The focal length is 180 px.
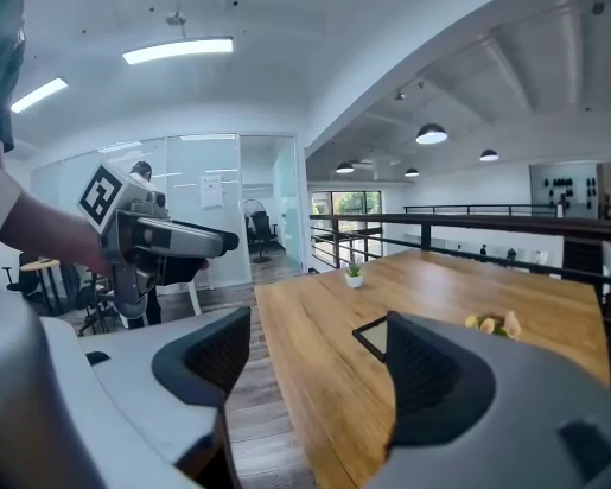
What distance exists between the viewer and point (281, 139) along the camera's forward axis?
2.601 m

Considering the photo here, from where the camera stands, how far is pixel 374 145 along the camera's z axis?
4.613 m

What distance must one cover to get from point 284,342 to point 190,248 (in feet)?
1.157

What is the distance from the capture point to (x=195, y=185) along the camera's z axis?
7.367 ft

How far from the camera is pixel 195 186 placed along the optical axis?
7.387 feet

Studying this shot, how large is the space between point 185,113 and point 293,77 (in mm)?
1735

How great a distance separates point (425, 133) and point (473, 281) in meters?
2.676

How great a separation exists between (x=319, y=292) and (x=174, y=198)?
8.346 ft

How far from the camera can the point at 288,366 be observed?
13.70 inches

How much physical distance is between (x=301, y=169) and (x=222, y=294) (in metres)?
2.273

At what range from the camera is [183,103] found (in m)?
1.867

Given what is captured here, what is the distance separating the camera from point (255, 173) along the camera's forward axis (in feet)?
11.566

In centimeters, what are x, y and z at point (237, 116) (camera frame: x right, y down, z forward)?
(-104.2, -188.4, 220.6)

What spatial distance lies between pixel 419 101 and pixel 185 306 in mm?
5436

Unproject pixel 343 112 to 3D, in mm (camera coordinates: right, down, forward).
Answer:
(410, -1441, 1622)

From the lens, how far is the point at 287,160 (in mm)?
2932

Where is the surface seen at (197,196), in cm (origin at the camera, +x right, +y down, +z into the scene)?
(-154.8, -65.4, 228.7)

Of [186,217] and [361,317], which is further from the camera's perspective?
[186,217]

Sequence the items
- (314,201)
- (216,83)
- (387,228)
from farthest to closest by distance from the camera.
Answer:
(387,228) → (314,201) → (216,83)

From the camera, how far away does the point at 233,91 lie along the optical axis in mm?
2069

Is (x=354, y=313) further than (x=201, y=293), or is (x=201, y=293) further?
(x=201, y=293)

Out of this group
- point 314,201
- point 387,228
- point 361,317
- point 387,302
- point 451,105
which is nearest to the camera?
point 361,317

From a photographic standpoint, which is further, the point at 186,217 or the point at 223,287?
the point at 223,287
